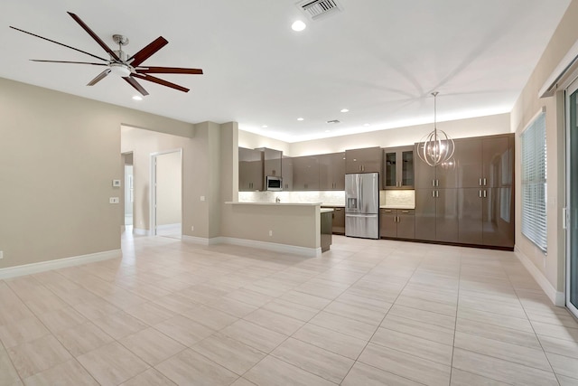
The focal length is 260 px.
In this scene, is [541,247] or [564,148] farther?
[541,247]

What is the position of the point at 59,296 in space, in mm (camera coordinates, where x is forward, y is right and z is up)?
(3150, -2811, -1270)

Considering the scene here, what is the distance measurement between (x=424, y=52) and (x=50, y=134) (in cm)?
584

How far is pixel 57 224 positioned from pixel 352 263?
511 centimetres

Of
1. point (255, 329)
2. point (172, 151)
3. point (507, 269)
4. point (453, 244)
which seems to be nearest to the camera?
point (255, 329)

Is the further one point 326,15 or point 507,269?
point 507,269

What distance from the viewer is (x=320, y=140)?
849 cm

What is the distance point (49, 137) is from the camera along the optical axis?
430cm

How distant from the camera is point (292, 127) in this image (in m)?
7.05

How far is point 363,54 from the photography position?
3.27 m

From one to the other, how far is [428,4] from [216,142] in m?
5.20

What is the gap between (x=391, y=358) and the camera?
6.40 ft

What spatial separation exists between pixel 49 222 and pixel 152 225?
11.1ft

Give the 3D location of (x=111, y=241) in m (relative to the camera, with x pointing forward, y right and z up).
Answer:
(5.06, -3.49, -0.96)

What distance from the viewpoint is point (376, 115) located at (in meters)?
5.98

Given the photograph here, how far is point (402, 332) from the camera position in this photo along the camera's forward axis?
7.59 ft

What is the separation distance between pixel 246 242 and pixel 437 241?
4572mm

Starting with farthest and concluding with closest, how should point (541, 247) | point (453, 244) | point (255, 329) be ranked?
1. point (453, 244)
2. point (541, 247)
3. point (255, 329)

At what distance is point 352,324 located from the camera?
2.47 m

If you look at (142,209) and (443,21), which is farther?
(142,209)

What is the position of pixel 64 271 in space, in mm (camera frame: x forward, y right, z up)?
(4168, -3632, -1272)

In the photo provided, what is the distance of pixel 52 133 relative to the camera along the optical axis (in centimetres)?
434

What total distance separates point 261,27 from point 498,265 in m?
5.19
